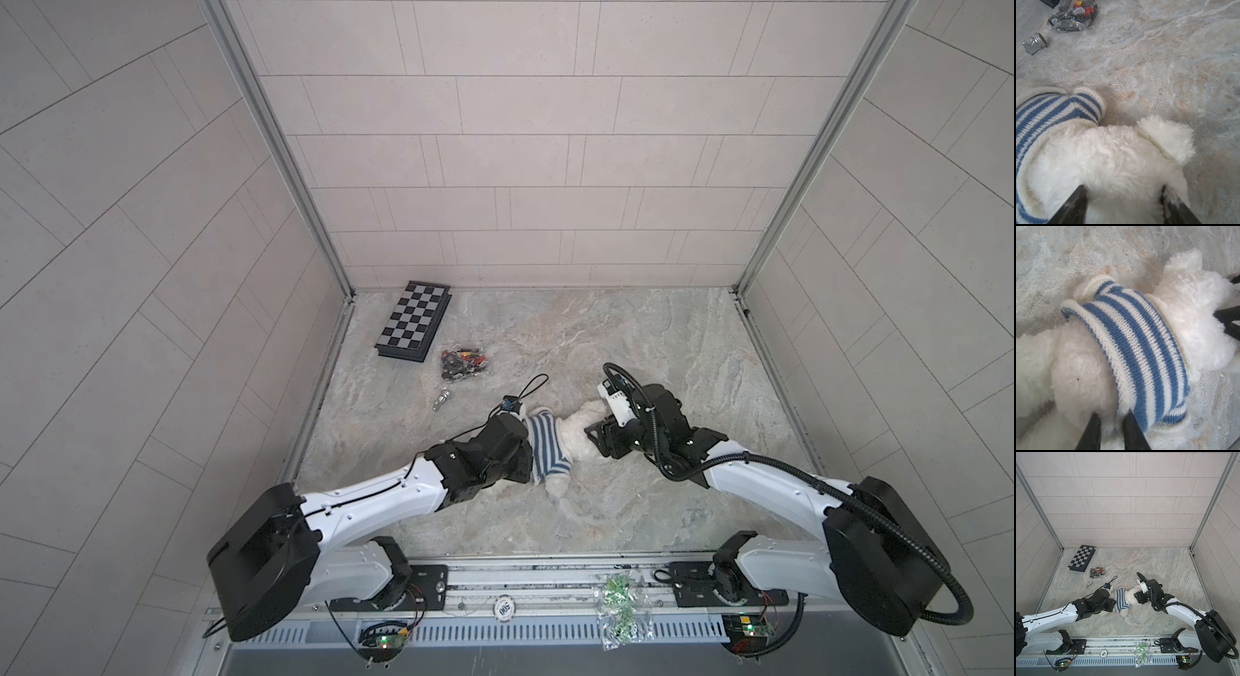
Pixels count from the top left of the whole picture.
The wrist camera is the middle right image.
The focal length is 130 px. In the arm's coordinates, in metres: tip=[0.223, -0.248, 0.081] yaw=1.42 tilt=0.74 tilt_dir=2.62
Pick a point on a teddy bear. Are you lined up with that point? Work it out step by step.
Teddy bear: pixel (1077, 370)
Where the gripper would land if lowered straight down: (1110, 416)
Gap right in the image: about -0.025 m
Gap up in the image: about 0.031 m
Image right, in the arm's axes = (cos(yaw), sin(yaw)) = (cos(1.42), sin(1.42)) = (0.150, 0.989)
Image up, in the arm's axes = (-sin(yaw), cos(yaw)) = (-0.989, 0.150)
Move = gap right * image right + gap up * image up = -0.025 * (0.150, 0.989) + 0.031 * (-0.989, 0.150) = (-0.034, -0.020) m
New position = tip + move = (0.223, -0.248) + (-0.034, -0.020) = (0.189, -0.268) m
Length of the move = sqrt((-0.034)^2 + (-0.020)^2) = 0.039 m
Lined up (within 0.02 m)? 0.039 >= 0.02, so no
